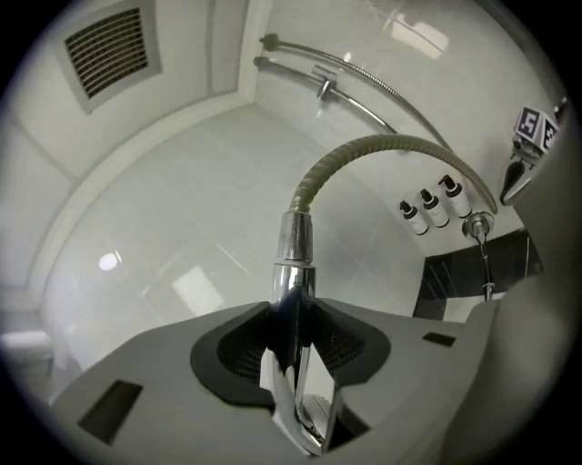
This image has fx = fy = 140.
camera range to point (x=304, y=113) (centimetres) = 46.8
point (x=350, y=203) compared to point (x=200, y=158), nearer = point (x=200, y=158)
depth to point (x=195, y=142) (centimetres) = 38.0
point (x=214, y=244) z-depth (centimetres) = 31.1
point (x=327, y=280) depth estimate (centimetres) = 36.9
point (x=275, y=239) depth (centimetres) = 36.2
